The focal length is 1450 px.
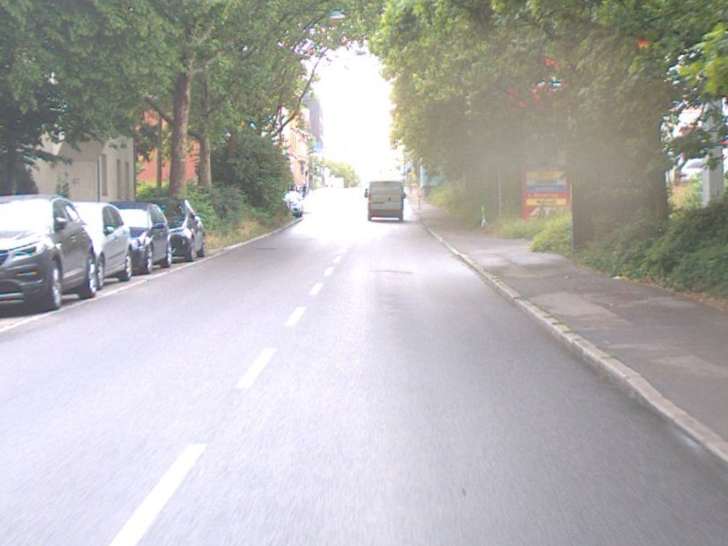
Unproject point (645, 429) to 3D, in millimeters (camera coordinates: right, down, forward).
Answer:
(1939, 1024, 9980)

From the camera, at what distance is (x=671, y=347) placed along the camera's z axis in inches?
568

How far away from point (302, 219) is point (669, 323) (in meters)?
61.8

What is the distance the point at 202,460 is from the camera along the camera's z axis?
8.80m

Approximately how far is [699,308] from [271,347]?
6308 mm

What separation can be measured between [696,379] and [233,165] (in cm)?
5039

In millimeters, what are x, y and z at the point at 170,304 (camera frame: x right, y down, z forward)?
(-2831, 438, 21514)

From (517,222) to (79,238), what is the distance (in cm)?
3426

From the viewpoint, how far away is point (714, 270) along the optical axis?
20959mm

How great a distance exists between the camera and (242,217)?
5120 cm

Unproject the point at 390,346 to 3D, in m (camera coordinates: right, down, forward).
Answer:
(0.28, 0.75, 15.58)

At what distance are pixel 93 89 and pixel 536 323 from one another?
2226 cm

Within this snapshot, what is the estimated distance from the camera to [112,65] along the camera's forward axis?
125 feet

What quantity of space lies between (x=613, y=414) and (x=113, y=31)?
29.3 meters

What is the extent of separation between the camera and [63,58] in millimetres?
37602

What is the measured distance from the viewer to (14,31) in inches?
1457

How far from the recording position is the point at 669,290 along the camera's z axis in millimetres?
22178

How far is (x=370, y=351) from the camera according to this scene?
15.2 meters
